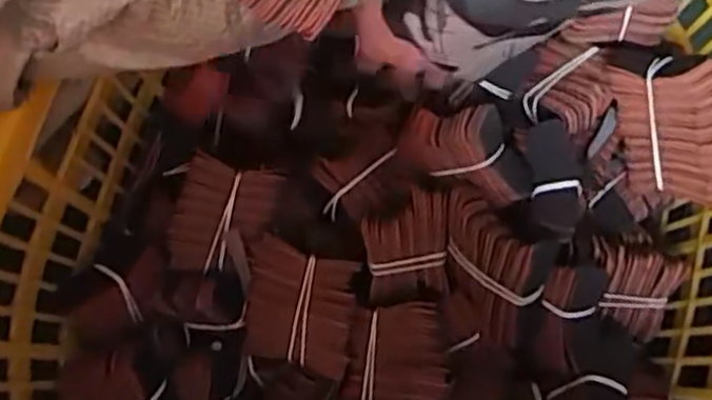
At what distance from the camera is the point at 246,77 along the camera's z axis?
0.533 meters

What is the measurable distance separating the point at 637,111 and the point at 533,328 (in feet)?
0.528

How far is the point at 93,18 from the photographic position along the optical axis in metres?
0.335

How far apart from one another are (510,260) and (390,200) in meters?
0.099

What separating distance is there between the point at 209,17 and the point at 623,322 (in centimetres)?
36.7

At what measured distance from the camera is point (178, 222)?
21.21 inches

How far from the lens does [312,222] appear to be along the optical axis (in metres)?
0.550

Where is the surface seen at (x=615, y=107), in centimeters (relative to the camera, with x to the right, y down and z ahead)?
(18.0, -6.4, 51.9)

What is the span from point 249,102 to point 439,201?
155 millimetres

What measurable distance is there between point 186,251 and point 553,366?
0.265 metres

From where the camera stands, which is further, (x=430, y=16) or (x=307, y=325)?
(x=307, y=325)

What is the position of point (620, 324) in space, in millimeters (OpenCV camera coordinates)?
(191, 90, 541)

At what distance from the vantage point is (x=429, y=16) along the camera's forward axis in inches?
13.80

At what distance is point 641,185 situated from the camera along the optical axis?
0.523 metres

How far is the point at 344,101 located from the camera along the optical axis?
0.579 metres

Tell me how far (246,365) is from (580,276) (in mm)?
239

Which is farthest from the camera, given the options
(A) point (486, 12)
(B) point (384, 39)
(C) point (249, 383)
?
(C) point (249, 383)

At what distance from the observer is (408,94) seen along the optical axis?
0.593m

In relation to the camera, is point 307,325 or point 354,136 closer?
point 307,325

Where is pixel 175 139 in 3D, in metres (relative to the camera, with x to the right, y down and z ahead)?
(-0.139, -0.047, 0.577)

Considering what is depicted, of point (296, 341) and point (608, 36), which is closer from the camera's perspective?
point (296, 341)

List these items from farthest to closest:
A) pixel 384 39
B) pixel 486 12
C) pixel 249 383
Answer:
pixel 249 383
pixel 384 39
pixel 486 12

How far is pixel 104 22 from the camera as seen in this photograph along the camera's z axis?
1.111 ft
